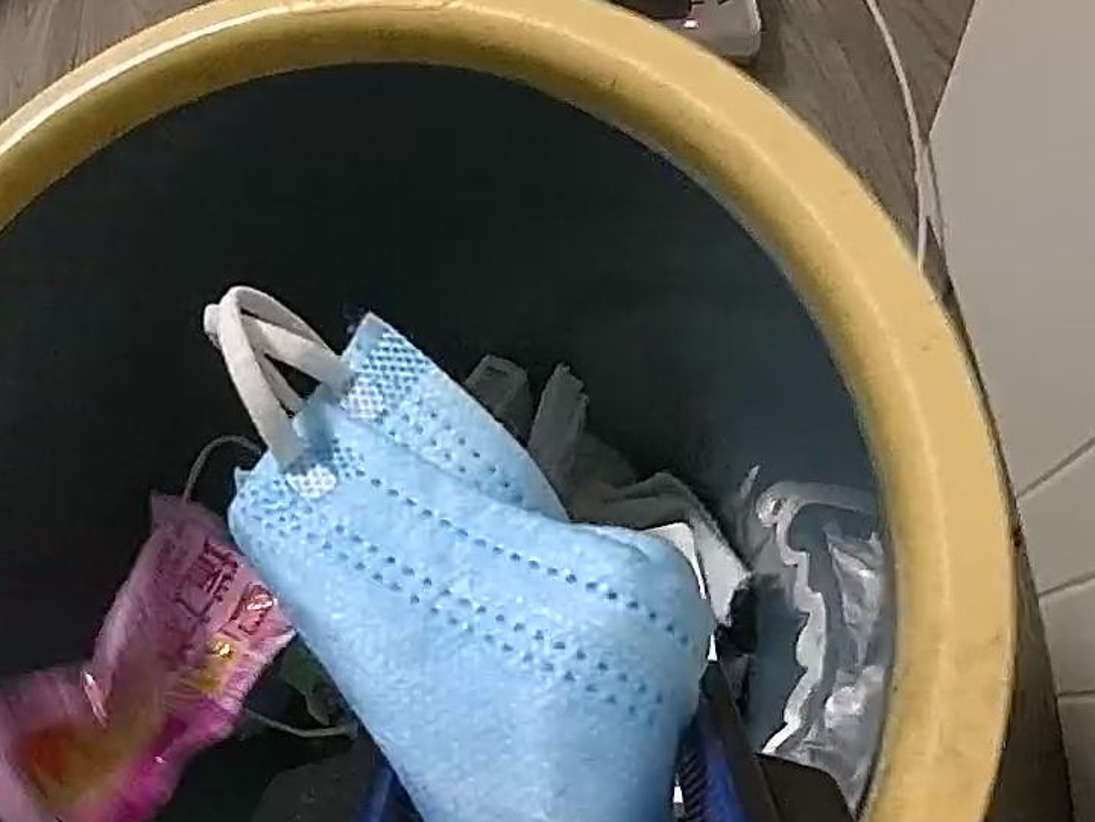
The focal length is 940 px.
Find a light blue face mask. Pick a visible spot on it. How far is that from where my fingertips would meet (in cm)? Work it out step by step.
Where the fingertips would meet: at (560, 728), depth ≈ 12.9 cm
Light blue face mask: at (518, 657), depth ≈ 9.4 cm
Ahead = object depth − fingertip depth = 9.4 − 12.9 = -3.5 cm
Right of the fingertips ≈ -0.5 cm
Down from the fingertips ≈ -1.7 cm
Total distance = √(ahead² + right² + down²) = √((-3.5)² + (-0.5)² + (-1.7)²) = 3.9 cm
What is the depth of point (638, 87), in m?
0.16
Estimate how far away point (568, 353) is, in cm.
30.4
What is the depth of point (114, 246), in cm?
21.6
